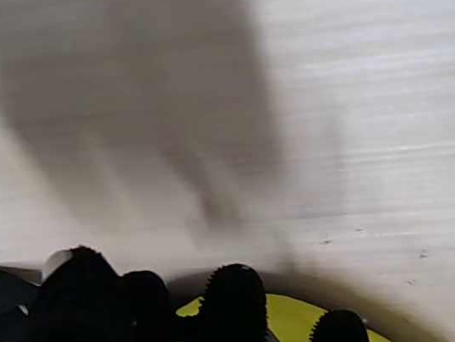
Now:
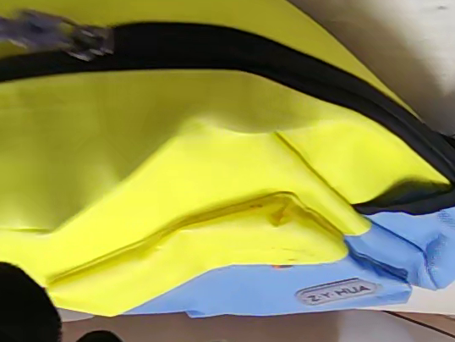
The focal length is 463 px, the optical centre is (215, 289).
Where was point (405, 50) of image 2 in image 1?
out of view
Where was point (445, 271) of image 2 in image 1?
out of view
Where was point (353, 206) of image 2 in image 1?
out of view
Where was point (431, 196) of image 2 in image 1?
out of view
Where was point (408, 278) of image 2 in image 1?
out of view
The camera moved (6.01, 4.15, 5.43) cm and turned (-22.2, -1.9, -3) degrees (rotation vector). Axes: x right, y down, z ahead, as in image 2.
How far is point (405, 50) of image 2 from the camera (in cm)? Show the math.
Match in image 1: out of view, so can't triangulate
Depth by eye ≈ 19.6 cm
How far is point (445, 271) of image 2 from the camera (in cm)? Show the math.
Match in image 1: out of view, so can't triangulate
Depth by eye ≈ 27.6 cm
